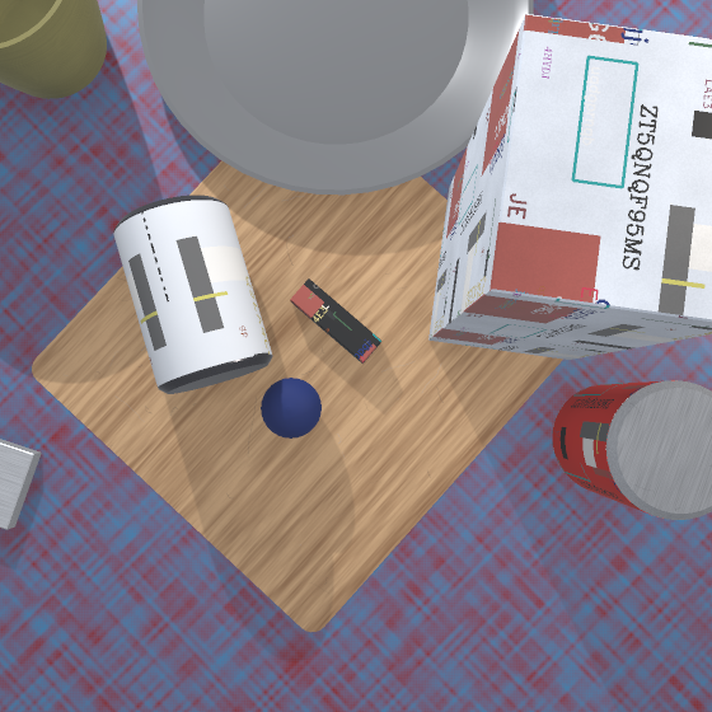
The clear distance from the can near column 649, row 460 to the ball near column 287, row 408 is 16 cm.
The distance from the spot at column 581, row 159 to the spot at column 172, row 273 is 24 cm.
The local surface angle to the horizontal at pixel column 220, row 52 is 0 degrees.
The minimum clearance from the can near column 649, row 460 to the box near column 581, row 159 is 2 cm.
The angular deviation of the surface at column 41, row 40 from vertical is 2 degrees.
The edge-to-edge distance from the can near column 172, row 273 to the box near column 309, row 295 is 2 cm.
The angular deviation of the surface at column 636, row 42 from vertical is 90 degrees.
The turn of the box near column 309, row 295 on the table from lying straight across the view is 41 degrees.
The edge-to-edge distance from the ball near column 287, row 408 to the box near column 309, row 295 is 3 cm.
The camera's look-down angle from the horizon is 86 degrees.
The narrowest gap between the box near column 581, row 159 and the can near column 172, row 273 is 10 cm.
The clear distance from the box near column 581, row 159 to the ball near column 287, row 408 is 8 cm.
